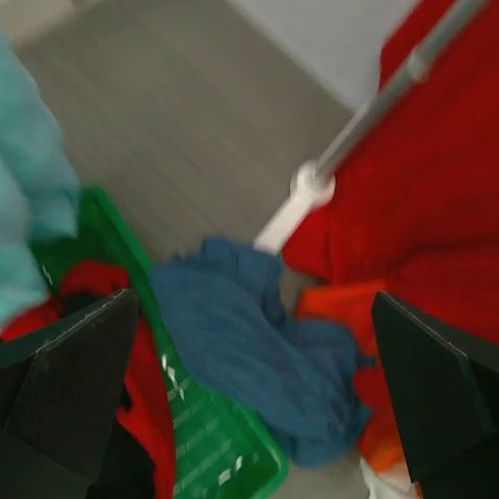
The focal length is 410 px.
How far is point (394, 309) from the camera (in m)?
0.12
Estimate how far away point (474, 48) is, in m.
0.35
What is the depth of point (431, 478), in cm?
9.8
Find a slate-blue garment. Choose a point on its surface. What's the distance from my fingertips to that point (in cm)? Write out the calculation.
Where the fingertips would meet: pixel (252, 298), depth: about 14.9 cm
Slate-blue garment: pixel (259, 333), depth: about 39.8 cm
Ahead = object depth - fingertip depth = 39.8 - 14.9 = 24.9 cm
Right of the fingertips: about 0.2 cm
Down from the fingertips: about 6.4 cm
Straight-line distance = sqrt(ahead^2 + right^2 + down^2) = sqrt(24.9^2 + 0.2^2 + 6.4^2) = 25.7 cm
